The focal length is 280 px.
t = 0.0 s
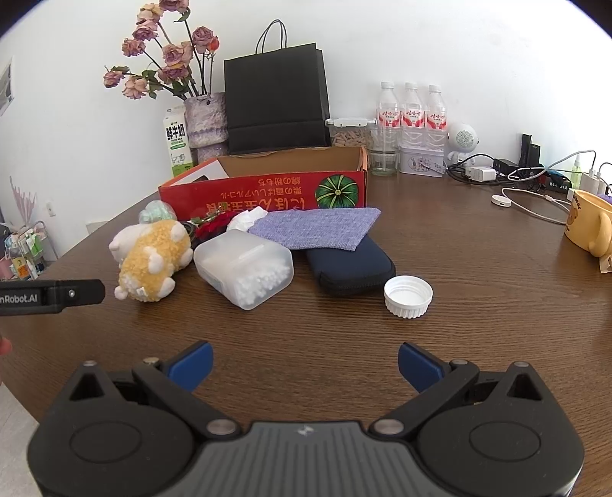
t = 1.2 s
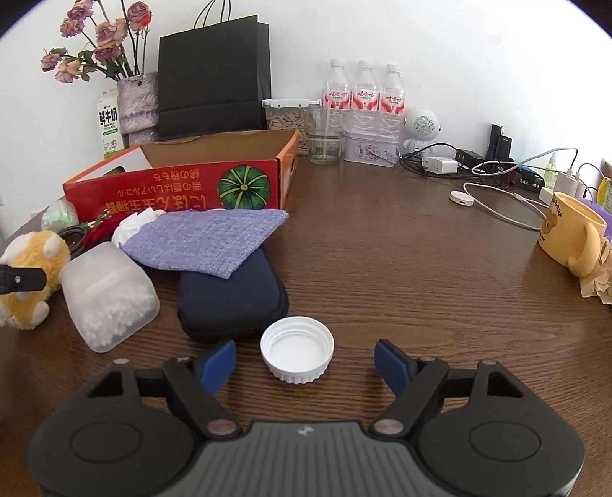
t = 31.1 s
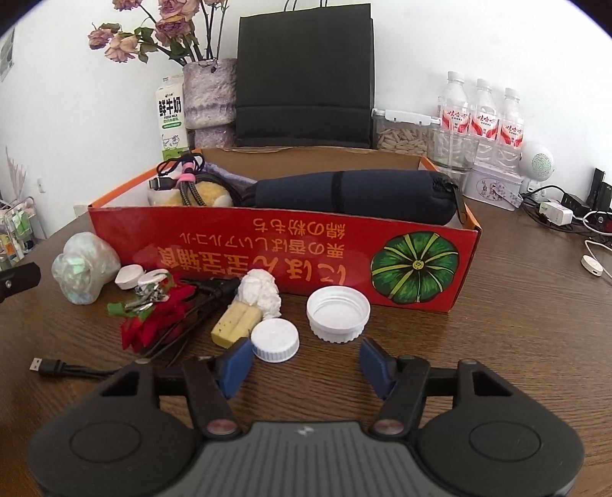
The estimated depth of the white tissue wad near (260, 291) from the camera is 191 millimeters.
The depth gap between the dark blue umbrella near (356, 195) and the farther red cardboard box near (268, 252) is 39 millimeters.
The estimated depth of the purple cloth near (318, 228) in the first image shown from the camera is 302 millimeters.
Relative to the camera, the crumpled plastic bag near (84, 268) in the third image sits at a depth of 184 millimeters.
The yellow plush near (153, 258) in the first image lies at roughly 249 millimeters from the camera.
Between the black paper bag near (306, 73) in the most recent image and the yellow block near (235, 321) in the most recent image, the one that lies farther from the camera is the black paper bag.
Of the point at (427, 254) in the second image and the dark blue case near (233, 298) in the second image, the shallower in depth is the dark blue case near (233, 298) in the second image.
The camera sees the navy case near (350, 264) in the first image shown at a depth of 246 millimeters.
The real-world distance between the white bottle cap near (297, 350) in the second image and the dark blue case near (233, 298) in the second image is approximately 50 millimeters.
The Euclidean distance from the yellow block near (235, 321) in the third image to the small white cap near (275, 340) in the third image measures 30 millimeters.
